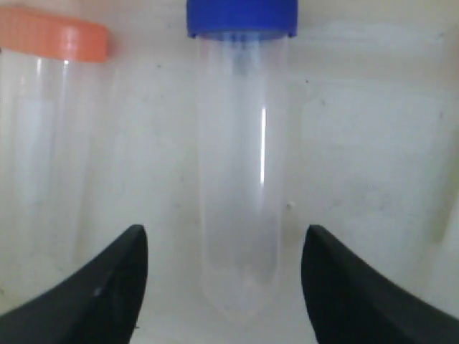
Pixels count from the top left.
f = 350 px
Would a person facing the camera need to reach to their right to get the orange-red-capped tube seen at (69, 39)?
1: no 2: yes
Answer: 2
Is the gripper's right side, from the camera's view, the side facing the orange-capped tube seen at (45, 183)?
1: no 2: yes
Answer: 1
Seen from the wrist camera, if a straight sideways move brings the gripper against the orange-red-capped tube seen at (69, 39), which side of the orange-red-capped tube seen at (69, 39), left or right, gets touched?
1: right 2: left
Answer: 1
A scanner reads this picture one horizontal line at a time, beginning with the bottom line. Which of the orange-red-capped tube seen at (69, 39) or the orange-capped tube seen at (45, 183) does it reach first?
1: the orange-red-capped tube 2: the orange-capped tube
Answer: 2
